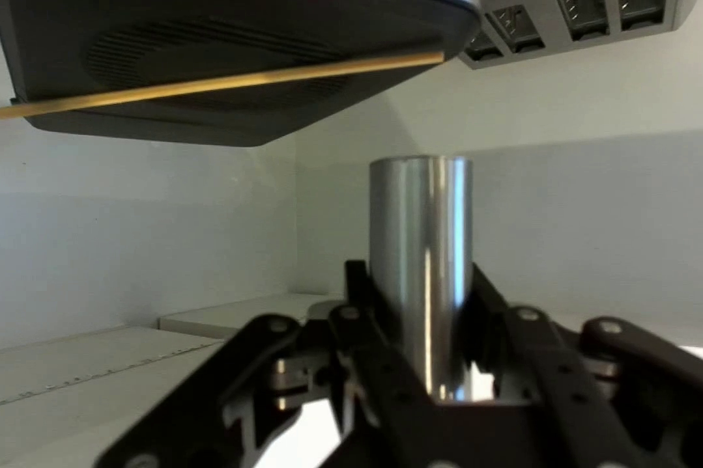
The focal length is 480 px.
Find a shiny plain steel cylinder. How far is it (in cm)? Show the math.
Pixel: (420, 214)
Opposite edges: (372, 279), (471, 277)
Apparent span = √((471 − 372)² + (279 − 277)²) = 99 px
Physical span ≈ 2.8 cm
Depth = focal length × physical span / apparent span = 480 × 2.8 / 99 = 13.6 cm
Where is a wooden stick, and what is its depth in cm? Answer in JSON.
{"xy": [214, 85], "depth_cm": 21.4}
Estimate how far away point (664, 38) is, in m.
0.57
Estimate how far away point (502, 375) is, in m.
0.12
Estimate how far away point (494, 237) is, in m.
0.68
